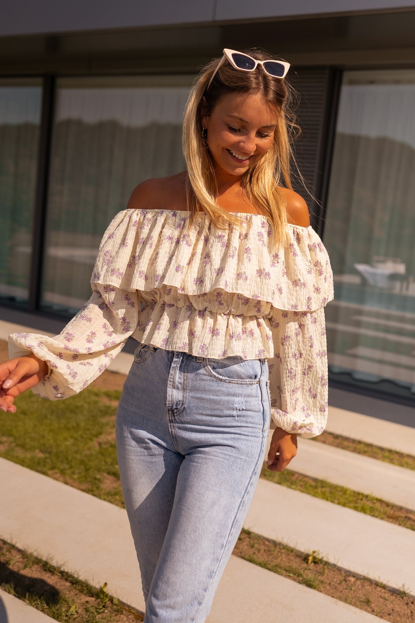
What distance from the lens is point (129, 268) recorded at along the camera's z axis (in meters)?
1.77

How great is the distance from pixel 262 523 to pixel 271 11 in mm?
3696

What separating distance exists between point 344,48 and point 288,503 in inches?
155

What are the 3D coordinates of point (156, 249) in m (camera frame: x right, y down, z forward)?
(-0.15, -0.18, 1.75)

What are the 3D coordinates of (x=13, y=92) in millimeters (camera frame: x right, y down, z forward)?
(-2781, -3141, 8539)

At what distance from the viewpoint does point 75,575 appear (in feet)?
8.70

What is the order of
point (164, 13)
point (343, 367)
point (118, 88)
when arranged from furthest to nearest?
point (118, 88) → point (343, 367) → point (164, 13)

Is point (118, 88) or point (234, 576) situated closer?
point (234, 576)

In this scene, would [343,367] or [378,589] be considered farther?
[343,367]

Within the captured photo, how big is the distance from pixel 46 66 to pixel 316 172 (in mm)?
4331

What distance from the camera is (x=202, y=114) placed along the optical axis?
1745mm

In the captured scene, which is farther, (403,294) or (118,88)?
(118,88)

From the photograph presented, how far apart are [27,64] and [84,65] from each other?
103cm

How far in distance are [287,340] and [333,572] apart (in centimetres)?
166

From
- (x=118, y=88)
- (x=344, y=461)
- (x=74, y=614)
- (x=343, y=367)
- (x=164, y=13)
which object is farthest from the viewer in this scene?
(x=118, y=88)

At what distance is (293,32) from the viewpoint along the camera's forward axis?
490cm

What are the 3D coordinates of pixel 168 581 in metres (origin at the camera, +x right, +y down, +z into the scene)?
(-0.09, 0.63, 1.39)

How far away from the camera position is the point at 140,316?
1.78 metres

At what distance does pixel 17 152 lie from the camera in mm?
8625

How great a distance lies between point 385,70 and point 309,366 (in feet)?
15.4

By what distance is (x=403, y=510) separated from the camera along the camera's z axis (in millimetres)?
3572

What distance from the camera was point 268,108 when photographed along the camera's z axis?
5.44ft

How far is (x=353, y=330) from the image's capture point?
6152 mm
